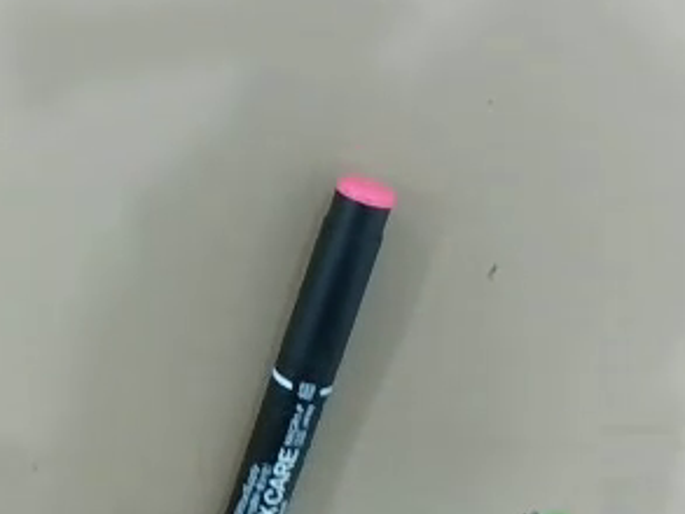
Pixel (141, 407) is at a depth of 14.2 cm.
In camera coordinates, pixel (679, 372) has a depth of 15.1 cm.
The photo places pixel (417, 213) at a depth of 13.6 cm.
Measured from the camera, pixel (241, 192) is 13.2 cm away.
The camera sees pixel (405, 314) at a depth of 14.2 cm.
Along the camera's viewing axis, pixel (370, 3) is 12.5 cm out.
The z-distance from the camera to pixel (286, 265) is 13.6 cm.
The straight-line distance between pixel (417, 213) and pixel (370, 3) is 3.4 cm.
